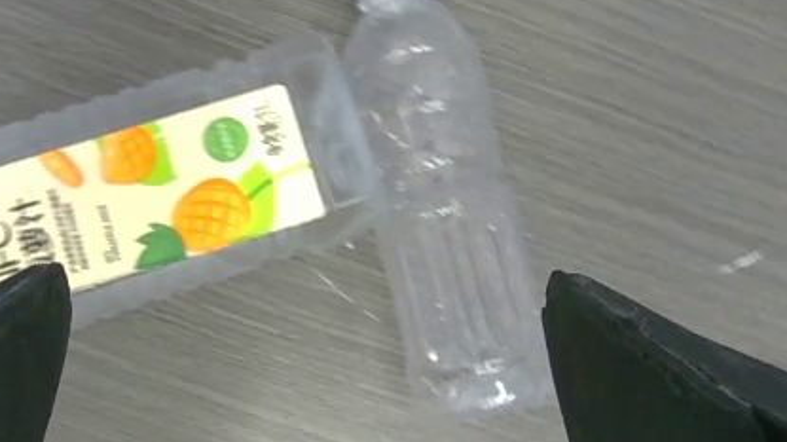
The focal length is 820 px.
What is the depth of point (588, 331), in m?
0.126
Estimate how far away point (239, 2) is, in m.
0.390
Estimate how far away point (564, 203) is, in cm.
39.0
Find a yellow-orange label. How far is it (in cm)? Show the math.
Position in the image: (137, 200)
Edge pixels: (96, 138), (135, 271)
Size in pixels = √((135 − 96)² + (271 − 138)²) = 139 px
Actual size ≈ 4.9 cm
Distance = focal length × actual size ÷ size in pixels = 820 × 4.9 ÷ 139 = 28.9 cm
